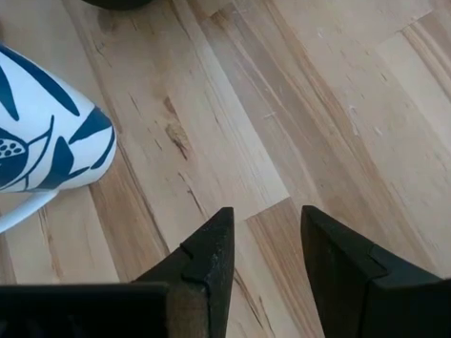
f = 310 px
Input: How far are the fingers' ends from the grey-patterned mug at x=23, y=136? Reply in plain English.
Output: My estimate: 13.1 cm.
